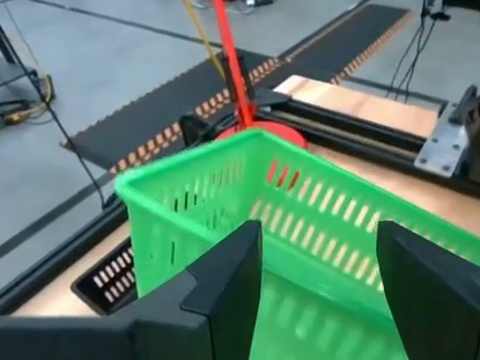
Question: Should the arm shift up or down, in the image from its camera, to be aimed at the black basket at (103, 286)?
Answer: down

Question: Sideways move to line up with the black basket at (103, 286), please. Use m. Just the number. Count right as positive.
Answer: -0.183

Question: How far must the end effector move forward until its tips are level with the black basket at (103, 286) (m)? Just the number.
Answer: 0.198

